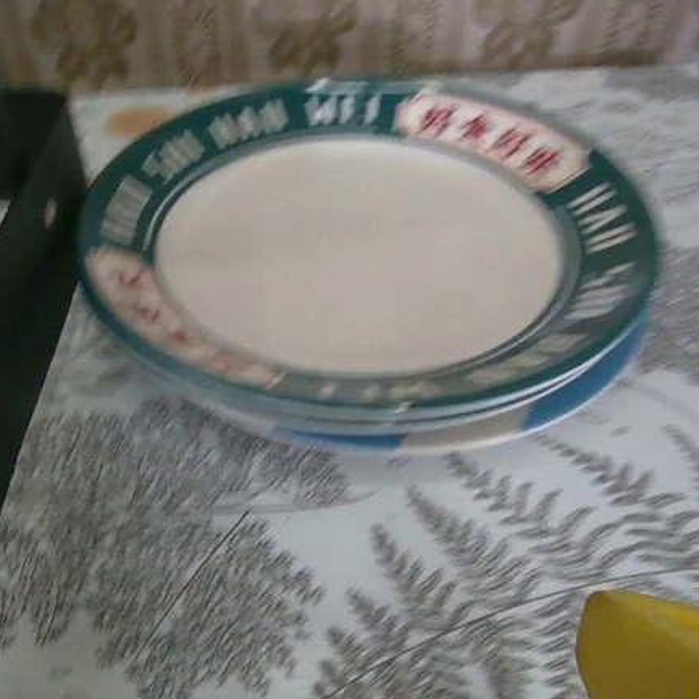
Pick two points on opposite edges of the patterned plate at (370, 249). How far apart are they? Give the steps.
Physical span ≈ 18.7 cm
Opposite edges: (81, 248), (656, 248)
Apparent span = 656 − 81 = 575 px
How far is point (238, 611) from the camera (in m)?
0.17
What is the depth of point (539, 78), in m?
0.38
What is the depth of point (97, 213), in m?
0.23
